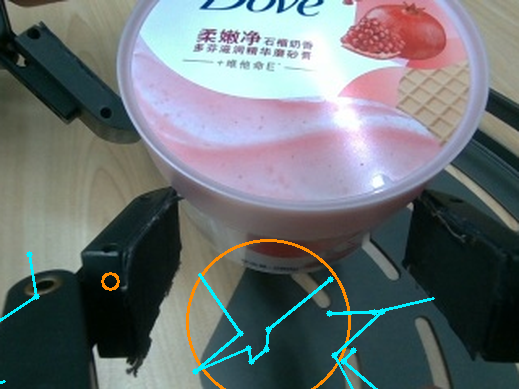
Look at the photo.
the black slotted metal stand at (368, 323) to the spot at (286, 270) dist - 93 mm
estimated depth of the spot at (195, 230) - 199 mm
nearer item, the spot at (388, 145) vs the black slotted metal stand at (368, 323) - the spot at (388, 145)
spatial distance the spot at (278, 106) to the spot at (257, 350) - 131 mm
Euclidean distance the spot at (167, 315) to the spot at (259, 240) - 116 mm
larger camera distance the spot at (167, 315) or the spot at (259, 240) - the spot at (167, 315)
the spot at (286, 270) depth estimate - 102 mm
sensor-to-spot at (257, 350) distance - 165 mm
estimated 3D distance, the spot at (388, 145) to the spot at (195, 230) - 148 mm
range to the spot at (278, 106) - 72 mm
